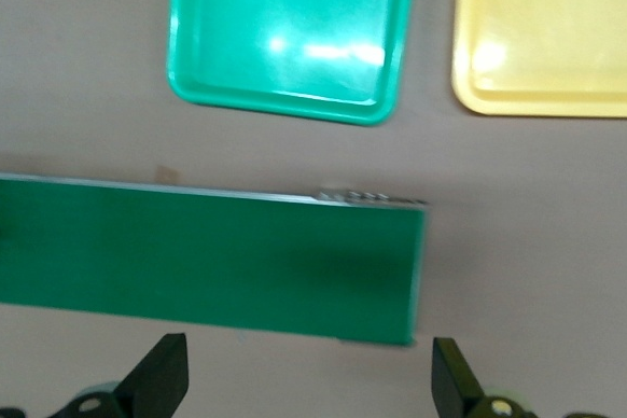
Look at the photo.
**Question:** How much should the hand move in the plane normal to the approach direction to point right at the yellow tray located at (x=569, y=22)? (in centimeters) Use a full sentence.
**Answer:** The gripper should go 25.1 centimeters to the right and 20.8 centimeters up.

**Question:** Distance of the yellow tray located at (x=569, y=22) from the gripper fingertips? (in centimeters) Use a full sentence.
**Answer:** The yellow tray located at (x=569, y=22) lies roughly 43.5 centimeters from the fingertips.

